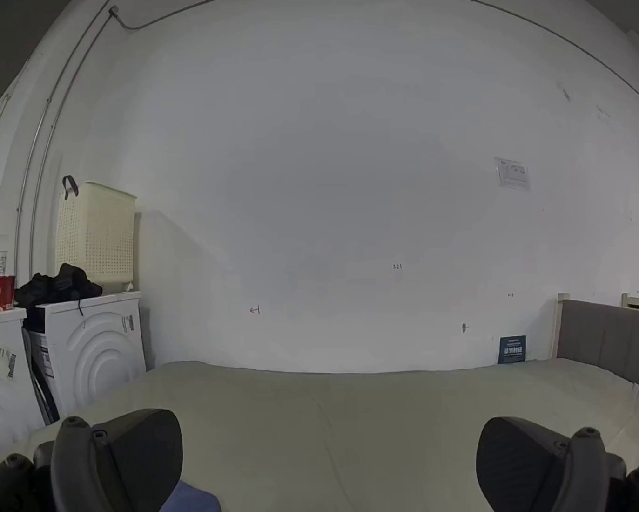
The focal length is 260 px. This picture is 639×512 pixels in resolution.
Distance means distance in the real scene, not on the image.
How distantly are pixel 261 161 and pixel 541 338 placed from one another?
5.644 ft

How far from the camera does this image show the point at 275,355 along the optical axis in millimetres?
1148

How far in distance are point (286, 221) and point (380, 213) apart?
16.62 inches

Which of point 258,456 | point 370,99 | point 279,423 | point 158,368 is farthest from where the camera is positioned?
point 370,99

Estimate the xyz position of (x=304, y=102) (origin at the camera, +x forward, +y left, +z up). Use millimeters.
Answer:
(1230, 85, 797)

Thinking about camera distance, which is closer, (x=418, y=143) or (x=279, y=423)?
(x=279, y=423)

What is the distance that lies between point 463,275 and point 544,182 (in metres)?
0.784

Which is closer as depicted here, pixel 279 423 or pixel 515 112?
pixel 279 423

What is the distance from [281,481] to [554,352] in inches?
57.38

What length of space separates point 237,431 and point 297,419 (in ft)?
0.589

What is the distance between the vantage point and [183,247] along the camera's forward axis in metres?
1.230

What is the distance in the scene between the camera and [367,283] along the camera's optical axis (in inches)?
44.76

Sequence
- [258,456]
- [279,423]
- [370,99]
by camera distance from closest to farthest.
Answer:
1. [258,456]
2. [279,423]
3. [370,99]

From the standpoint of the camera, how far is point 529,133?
1114 millimetres

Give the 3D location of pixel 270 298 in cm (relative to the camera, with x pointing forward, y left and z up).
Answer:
(117.0, 22.5, -18.9)

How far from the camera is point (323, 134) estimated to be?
120.6 cm

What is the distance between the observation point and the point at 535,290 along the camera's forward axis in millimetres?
1061

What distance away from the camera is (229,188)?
4.030 ft

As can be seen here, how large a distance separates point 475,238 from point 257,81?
1410mm

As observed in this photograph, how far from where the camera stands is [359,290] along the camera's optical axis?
1.138m

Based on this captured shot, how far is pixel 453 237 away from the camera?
112.2cm

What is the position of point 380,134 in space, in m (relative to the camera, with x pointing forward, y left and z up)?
(1.183, -0.285, 0.594)

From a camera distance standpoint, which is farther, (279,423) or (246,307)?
(246,307)
